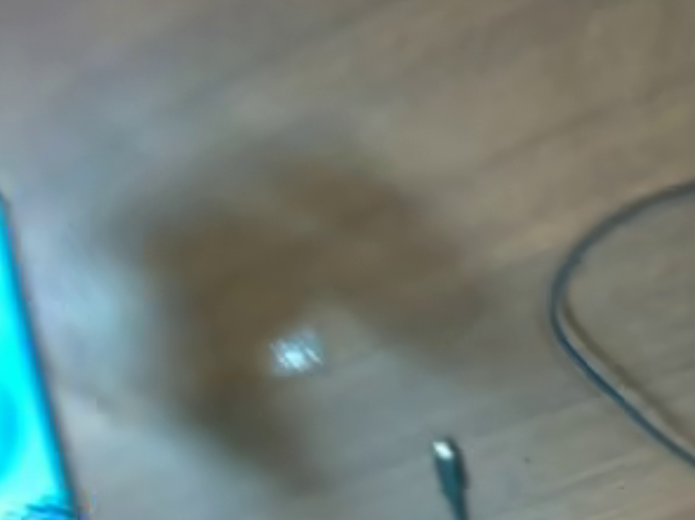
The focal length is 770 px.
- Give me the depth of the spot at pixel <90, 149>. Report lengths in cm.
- Maybe 48.5 cm.
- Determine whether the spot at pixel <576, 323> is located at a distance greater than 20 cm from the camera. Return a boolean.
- true
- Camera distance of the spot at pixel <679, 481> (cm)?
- About 36.8 cm.
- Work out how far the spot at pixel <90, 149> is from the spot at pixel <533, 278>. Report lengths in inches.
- The distance is about 10.8 in.
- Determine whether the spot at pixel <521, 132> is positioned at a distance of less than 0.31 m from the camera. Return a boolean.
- false
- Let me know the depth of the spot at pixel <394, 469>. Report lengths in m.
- 0.424 m, roughly.
